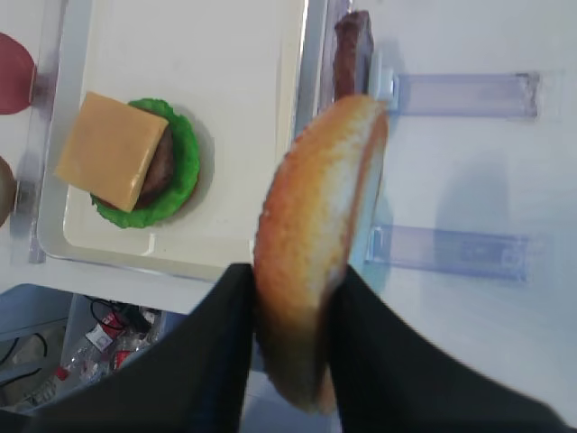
1. closer to camera: the bun halves at pixel <317, 244> or the spot at pixel <514, 216>?
1) the bun halves at pixel <317, 244>
2) the spot at pixel <514, 216>
1
2. How far apart are the bun halves at pixel <317, 244> and the spot at pixel <482, 306> in real space, point to point?
1) 28.8 cm
2) 88.6 cm
3) 16.4 cm
4) 50.5 cm
1
3. Need to know the nearer one: the spot at pixel <7, 161> or the spot at pixel <491, 39>.
1) the spot at pixel <491, 39>
2) the spot at pixel <7, 161>
1
4. Along the viewing direction, how far away is the spot at pixel <187, 205>?
1) 41.2 cm
2) 20.9 cm
1
